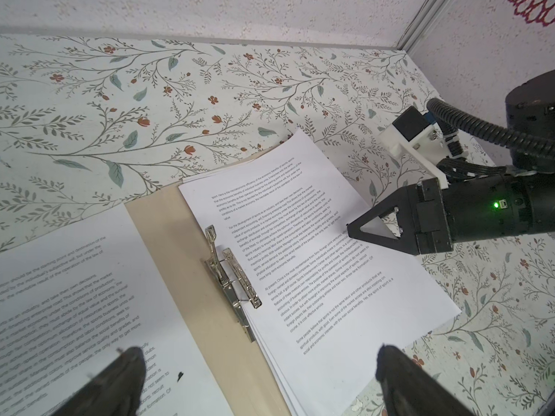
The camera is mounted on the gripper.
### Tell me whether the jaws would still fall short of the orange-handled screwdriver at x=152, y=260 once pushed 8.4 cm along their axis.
Not visible.

